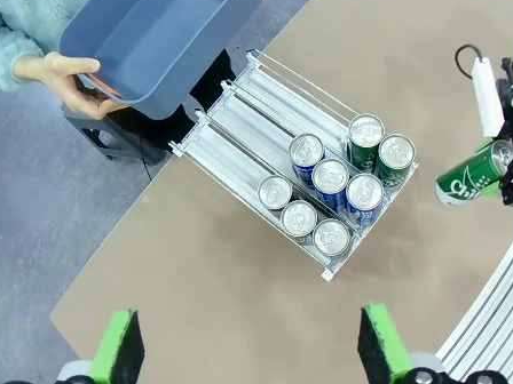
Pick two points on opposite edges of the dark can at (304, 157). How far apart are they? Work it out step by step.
Real size ≈ 4.5 cm
Opposite edges: (288, 151), (317, 163)
Size in pixels = √((317 − 288)² + (163 − 151)²) = 31 px
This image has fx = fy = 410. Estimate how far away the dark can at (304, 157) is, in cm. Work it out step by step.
Distance from the camera = focal length × real size / size in pixels = 410 × 4.5 / 31 = 59.5 cm
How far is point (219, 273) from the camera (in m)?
0.71
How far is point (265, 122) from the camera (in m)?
0.75
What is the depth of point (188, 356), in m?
0.68
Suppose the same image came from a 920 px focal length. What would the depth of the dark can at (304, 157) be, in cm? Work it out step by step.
Distance from the camera = focal length × real size / size in pixels = 920 × 4.5 / 31 = 133.5 cm
